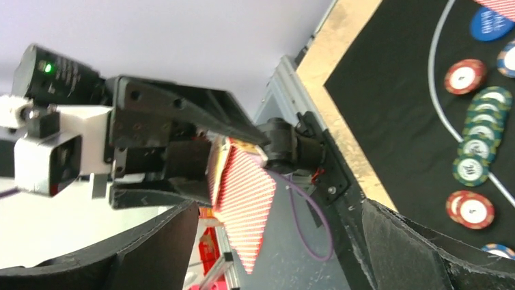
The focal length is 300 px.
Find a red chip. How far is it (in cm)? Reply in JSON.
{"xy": [465, 76], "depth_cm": 35.5}
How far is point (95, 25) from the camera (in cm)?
55.9
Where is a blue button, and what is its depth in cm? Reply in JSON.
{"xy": [491, 25], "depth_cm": 34.6}
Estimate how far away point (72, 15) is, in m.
0.536
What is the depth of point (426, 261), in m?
0.083
